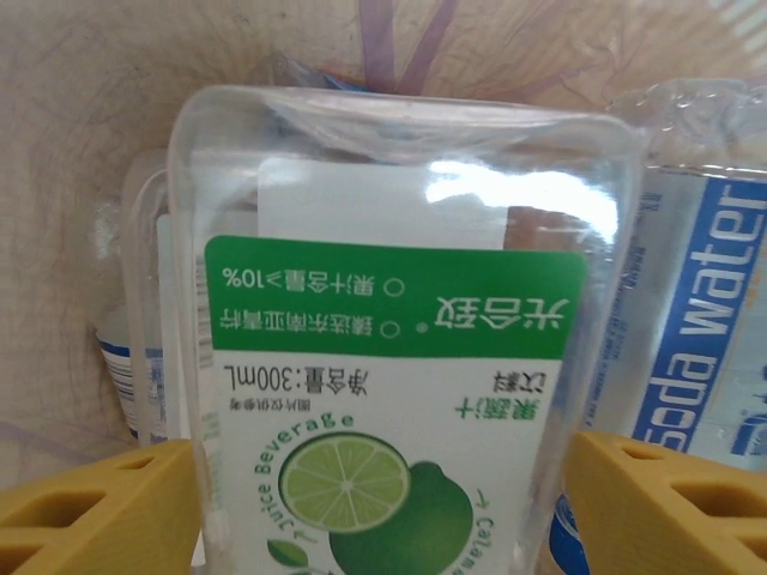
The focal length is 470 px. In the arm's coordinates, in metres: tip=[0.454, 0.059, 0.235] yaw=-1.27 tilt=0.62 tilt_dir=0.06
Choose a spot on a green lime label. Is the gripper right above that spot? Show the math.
Green lime label: at (384, 361)
Where the gripper would land: (382, 454)
Gap right in the image: about -0.005 m
Gap up in the image: about 0.019 m
Image right, in the arm's axes = (cos(yaw), sin(yaw)) = (cos(-1.27), sin(-1.27)) = (0.296, -0.955)
Image up, in the arm's axes = (-sin(yaw), cos(yaw)) = (0.955, 0.296)
Move = gap right * image right + gap up * image up = -0.005 * (0.296, -0.955) + 0.019 * (0.955, 0.296) = (0.017, 0.010) m
New position = tip + move = (0.454, 0.059) + (0.017, 0.010) = (0.471, 0.069) m
Distance to move = sqrt(0.017^2 + 0.010^2) = 0.01972 m
Lined up (within 0.02 m)? 0.01972 < 0.02, so yes
